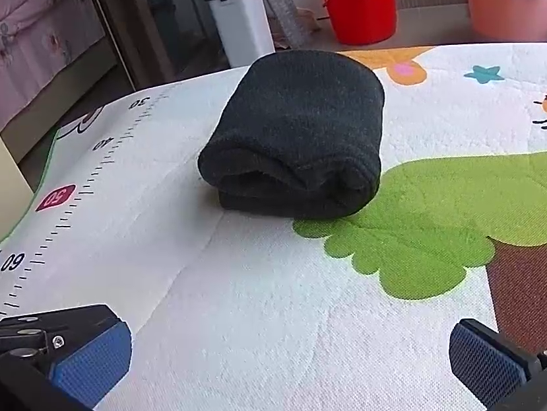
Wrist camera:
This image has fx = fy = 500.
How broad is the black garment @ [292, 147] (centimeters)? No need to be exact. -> 11 cm
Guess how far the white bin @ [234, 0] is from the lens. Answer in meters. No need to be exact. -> 1.73 m
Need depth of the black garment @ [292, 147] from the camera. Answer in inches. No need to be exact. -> 12 in
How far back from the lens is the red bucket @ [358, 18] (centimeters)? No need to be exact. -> 186 cm
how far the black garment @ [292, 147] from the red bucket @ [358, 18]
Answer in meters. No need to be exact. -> 1.72 m
